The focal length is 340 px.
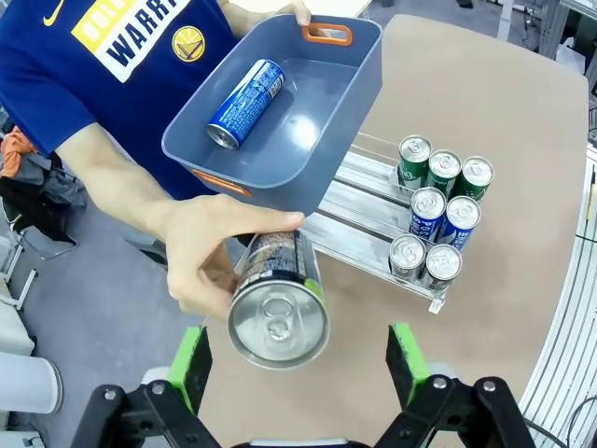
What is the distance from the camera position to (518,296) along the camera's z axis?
1.641ft

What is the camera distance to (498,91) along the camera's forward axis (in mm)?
650

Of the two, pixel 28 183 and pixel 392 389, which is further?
pixel 28 183

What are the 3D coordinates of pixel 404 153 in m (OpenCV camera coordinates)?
(0.165, -0.115, 0.502)

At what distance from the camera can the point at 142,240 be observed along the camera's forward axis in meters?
1.34

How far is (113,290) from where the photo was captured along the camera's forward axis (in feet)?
5.82

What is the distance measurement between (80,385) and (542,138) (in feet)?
7.96

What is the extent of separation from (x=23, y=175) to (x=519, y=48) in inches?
91.93

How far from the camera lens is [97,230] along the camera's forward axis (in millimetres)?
1982

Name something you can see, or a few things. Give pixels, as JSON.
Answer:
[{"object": "black Pepsi can", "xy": [278, 313]}]

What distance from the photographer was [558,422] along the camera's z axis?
0.48 metres

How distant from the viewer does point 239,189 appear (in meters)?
0.35

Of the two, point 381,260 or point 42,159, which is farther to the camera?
point 42,159

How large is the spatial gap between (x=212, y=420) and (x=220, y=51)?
0.69 meters

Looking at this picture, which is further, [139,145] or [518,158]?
[518,158]

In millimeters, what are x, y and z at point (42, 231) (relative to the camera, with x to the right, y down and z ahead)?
(-1638, 28, 1703)

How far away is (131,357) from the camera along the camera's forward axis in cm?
158.5

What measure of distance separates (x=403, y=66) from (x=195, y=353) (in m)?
0.82
